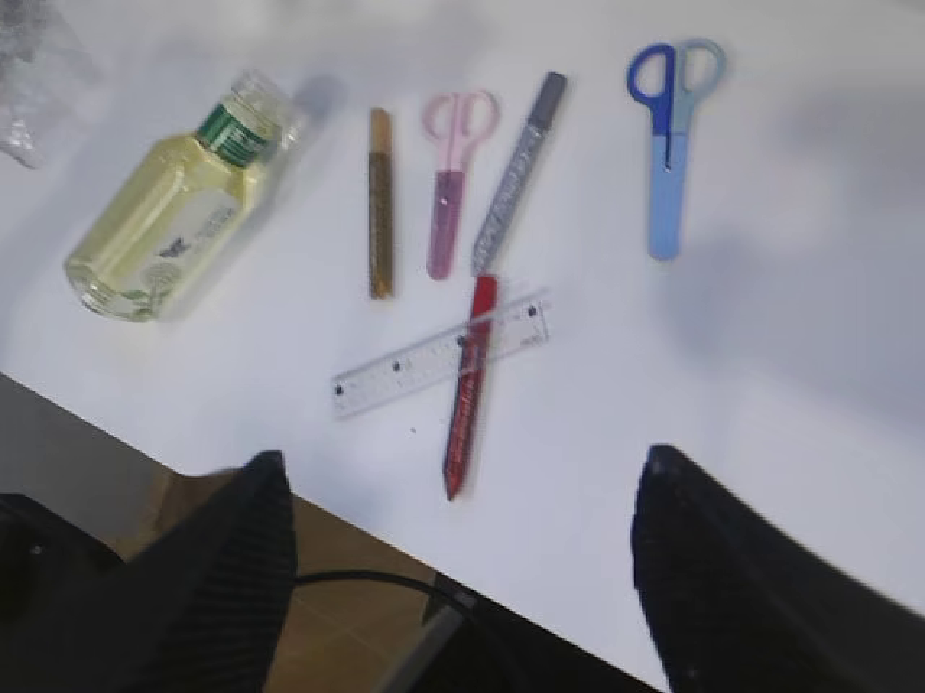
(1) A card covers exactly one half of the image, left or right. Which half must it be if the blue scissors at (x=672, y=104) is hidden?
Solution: Right
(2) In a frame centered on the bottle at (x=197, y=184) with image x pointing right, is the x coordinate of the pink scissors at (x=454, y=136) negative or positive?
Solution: Positive
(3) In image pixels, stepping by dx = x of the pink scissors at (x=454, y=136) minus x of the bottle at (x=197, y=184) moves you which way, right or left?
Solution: Right
